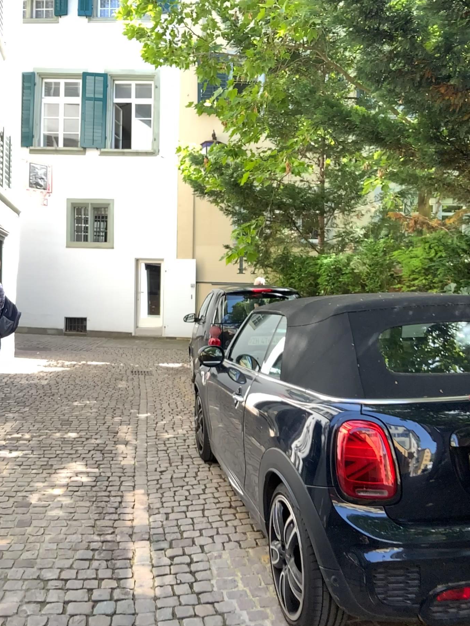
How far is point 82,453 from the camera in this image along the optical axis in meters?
4.81

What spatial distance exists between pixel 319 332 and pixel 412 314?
43 cm

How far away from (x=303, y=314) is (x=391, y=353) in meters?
0.53

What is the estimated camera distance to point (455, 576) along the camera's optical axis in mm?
1958

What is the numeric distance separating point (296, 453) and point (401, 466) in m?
0.41

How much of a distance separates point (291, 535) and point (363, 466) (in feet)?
1.65

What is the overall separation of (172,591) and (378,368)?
1.48 metres

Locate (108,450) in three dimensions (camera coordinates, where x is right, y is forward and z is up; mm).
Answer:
(-1125, 4930, -1226)

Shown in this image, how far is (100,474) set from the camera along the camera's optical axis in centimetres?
432

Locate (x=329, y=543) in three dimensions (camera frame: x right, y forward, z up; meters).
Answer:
(0.35, 2.02, -0.84)

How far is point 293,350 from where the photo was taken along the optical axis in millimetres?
2649

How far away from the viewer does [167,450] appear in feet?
16.4

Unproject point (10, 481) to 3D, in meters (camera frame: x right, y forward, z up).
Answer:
(-1.62, 4.01, -1.22)

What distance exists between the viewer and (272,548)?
255cm

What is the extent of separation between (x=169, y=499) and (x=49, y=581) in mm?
1211

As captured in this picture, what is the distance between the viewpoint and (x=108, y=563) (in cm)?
292

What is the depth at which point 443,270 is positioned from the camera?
4.61 meters

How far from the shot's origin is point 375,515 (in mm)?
1983
